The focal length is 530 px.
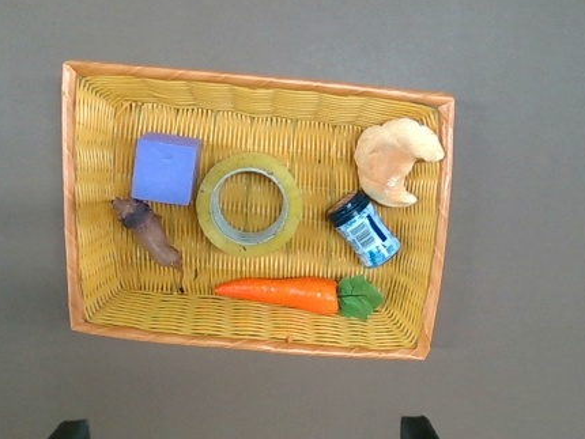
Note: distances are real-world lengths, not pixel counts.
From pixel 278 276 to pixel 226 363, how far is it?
122 millimetres

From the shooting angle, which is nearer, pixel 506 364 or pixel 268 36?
pixel 268 36

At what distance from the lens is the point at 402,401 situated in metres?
0.632

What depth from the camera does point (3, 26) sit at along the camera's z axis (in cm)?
55.8

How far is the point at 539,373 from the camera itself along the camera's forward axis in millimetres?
632

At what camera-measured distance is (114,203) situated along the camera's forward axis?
1.737 feet

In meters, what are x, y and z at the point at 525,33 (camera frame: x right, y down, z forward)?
(0.251, -0.200, 0.573)

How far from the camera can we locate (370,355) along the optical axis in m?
0.563

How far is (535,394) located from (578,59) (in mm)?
392

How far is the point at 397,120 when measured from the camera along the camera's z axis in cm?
53.8

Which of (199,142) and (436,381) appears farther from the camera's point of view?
(436,381)

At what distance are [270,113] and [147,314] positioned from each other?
257 millimetres

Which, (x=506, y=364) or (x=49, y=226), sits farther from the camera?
(x=506, y=364)

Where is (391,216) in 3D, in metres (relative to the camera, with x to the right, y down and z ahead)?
(0.111, -0.003, 0.598)

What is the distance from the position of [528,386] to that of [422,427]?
0.574m

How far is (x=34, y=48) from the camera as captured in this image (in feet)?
1.845

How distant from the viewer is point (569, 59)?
57.8 cm

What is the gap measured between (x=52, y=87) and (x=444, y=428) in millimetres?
604

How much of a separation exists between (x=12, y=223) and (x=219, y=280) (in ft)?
0.798

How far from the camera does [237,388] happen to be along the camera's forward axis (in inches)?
24.54

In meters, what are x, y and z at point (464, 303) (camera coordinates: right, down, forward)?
(0.201, 0.099, 0.617)
